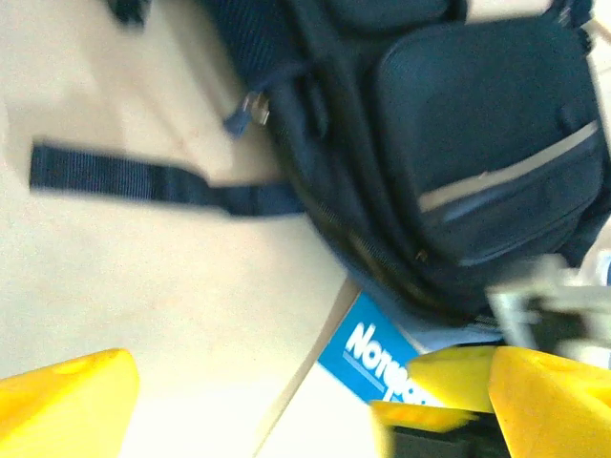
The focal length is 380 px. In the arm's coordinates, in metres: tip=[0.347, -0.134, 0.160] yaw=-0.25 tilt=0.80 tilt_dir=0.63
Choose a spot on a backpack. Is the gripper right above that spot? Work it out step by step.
Backpack: at (442, 152)
Going straight down, the gripper lands at: (177, 314)
Offset right in the image ~ 0.150 m
Offset up in the image ~ 0.100 m
Image right, in the arm's axes = (cos(yaw), sin(yaw)) = (cos(-0.25), sin(-0.25)) = (0.969, -0.247)
Image up, in the arm's axes = (-sin(yaw), cos(yaw)) = (0.247, 0.969)
Move = offset right * image right + offset up * image up = 0.150 * (0.969, -0.247) + 0.100 * (0.247, 0.969) = (0.170, 0.060) m
New position = tip + move = (0.347, -0.134) + (0.170, 0.060) = (0.517, -0.074) m
Distance to move = sqrt(0.170**2 + 0.060**2) = 0.180 m
Lined up (within 0.02 m)? 0.180 >= 0.02, so no
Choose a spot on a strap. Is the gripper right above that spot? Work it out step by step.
Strap: at (60, 167)
Going straight down, the gripper lands at: (177, 314)
Offset right in the image ~ -0.061 m
Offset up in the image ~ 0.076 m
Image right, in the arm's axes = (cos(yaw), sin(yaw)) = (cos(-0.25), sin(-0.25)) = (0.969, -0.247)
Image up, in the arm's axes = (-sin(yaw), cos(yaw)) = (0.247, 0.969)
Move = offset right * image right + offset up * image up = -0.061 * (0.969, -0.247) + 0.076 * (0.247, 0.969) = (-0.040, 0.089) m
New position = tip + move = (0.347, -0.134) + (-0.040, 0.089) = (0.307, -0.045) m
Distance to move = sqrt((-0.040)**2 + 0.089**2) = 0.098 m
Lined up (within 0.02 m)? 0.098 >= 0.02, so no
